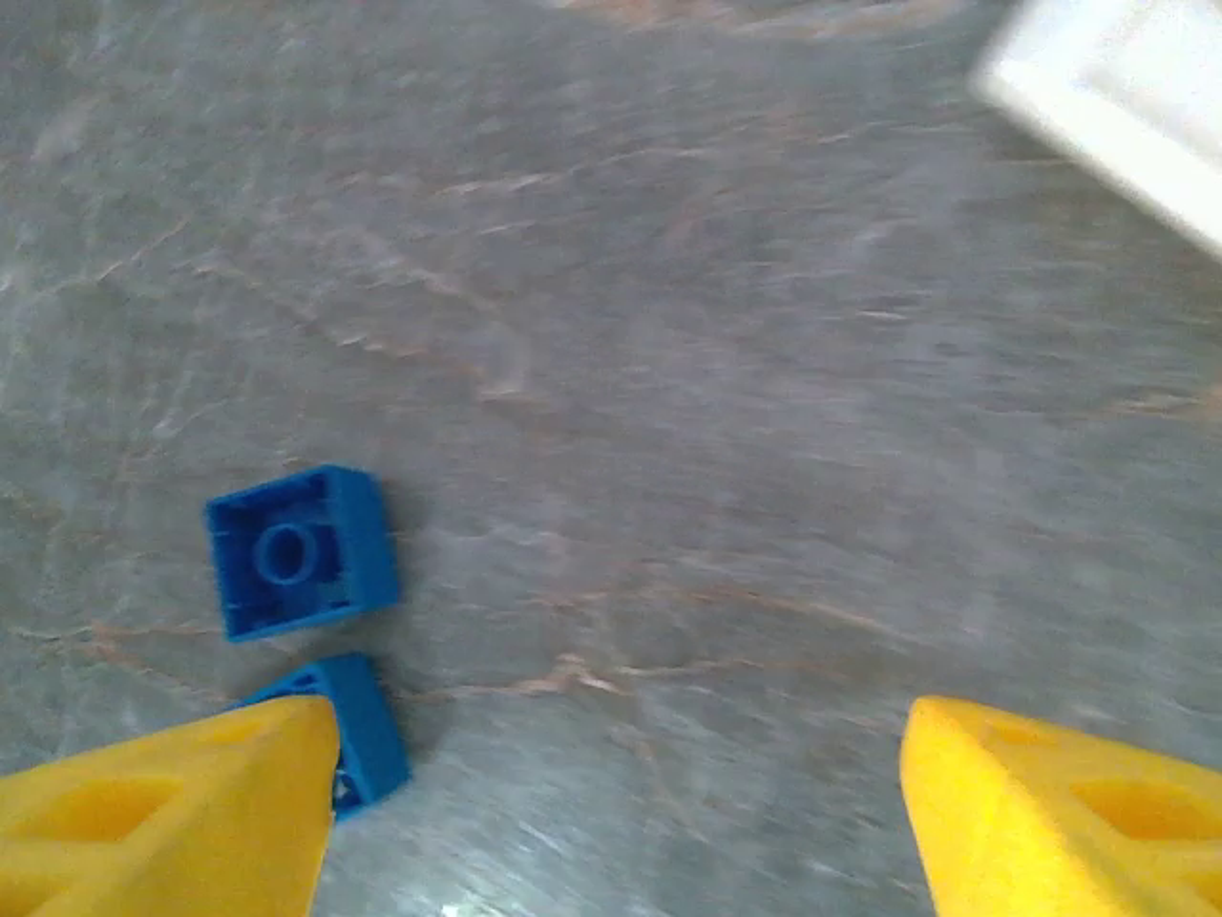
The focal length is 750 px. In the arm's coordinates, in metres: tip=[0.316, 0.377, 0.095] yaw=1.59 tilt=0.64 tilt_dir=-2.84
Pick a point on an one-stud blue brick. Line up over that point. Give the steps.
One-stud blue brick: at (302, 551)
Spot straight below the gripper: (687, 664)
Error right in the image ≈ -0.084 m
Error up in the image ≈ 0.024 m
Image right, in the arm's axes = (cos(yaw), sin(yaw)) = (cos(1.59), sin(1.59)) = (-0.019, 1.000)
Image up, in the arm's axes = (-sin(yaw), cos(yaw)) = (-1.000, -0.019)
Move = error right * image right + error up * image up = -0.084 * (-0.019, 1.000) + 0.024 * (-1.000, -0.019) = (-0.022, -0.084) m
Goal = tip + move = (0.316, 0.377) + (-0.022, -0.084) = (0.294, 0.293) m
Distance to move = sqrt((-0.022)^2 + (-0.084)^2) = 0.087 m
Lined up before the move (within 0.02 m)? 0.087 >= 0.02, so no
